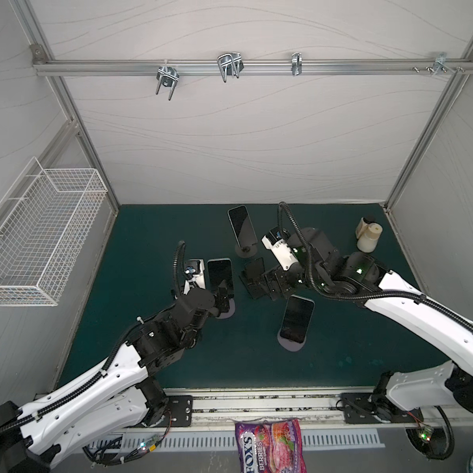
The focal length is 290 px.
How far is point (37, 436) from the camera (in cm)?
40.6
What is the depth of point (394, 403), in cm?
63.5
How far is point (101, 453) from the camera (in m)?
0.690
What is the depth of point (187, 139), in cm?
103.0
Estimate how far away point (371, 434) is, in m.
0.724
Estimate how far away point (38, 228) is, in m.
0.736
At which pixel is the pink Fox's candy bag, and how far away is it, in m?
(278, 447), 0.678 m
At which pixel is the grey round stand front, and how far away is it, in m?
(294, 346), 0.854 m
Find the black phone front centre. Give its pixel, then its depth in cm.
(298, 324), 78.6 cm
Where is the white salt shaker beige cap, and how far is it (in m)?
(367, 243), 1.063 m
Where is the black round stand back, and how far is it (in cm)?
(243, 252), 110.1 cm
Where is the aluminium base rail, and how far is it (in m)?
(313, 410), 0.764 m
